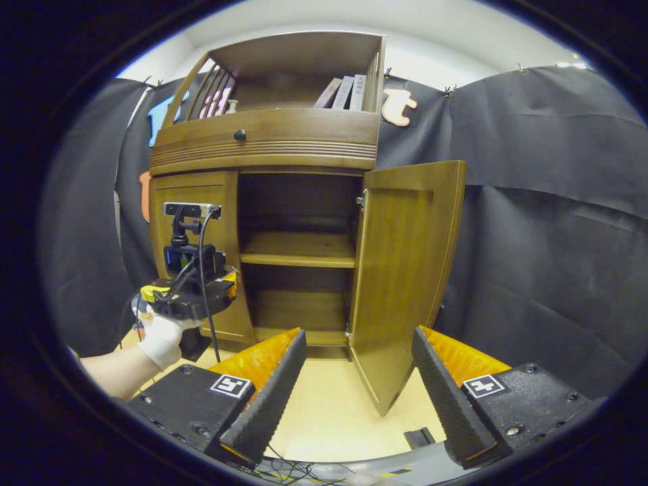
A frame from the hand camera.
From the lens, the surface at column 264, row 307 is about 73 cm away.
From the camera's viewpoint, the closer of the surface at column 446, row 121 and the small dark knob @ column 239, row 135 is the small dark knob @ column 239, row 135.
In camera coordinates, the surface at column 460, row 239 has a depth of 92 cm.
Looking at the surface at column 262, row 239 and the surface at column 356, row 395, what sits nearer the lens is the surface at column 356, row 395.
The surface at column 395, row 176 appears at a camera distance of 27 cm.
